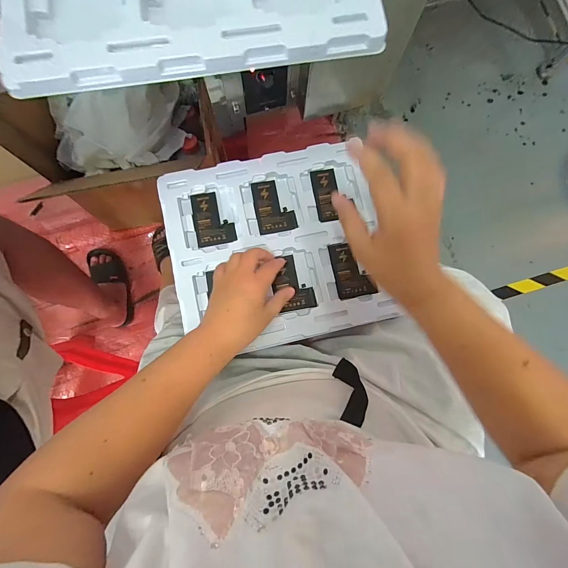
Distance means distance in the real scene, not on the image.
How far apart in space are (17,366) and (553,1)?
182.7 centimetres

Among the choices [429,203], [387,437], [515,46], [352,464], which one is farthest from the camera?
[515,46]

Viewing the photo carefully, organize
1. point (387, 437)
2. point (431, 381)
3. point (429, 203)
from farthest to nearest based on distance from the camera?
point (431, 381)
point (387, 437)
point (429, 203)

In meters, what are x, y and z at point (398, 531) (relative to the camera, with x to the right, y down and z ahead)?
(0.061, 0.133, 0.162)

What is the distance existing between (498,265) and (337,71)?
979mm

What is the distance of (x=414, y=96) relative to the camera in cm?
111.5

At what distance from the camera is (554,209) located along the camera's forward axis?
3.446ft

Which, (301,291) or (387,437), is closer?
(387,437)

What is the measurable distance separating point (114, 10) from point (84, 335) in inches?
37.06

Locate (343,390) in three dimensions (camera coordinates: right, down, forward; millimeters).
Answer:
(64, 115, 324)

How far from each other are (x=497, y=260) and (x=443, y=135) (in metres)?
0.500

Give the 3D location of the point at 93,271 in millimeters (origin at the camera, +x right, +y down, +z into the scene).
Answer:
(-617, -42, 977)

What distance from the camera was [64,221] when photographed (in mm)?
973

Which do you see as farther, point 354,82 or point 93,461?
point 354,82

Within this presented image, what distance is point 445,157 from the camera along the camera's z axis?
3.651 feet

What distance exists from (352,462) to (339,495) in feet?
0.143

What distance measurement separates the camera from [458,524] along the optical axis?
16.1cm

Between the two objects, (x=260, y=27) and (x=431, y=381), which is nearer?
(x=260, y=27)

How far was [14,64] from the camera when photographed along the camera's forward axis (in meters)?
0.240

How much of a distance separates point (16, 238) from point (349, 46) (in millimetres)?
703

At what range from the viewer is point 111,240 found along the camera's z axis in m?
0.939

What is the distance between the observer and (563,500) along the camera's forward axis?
197 mm

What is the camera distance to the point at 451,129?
1111mm
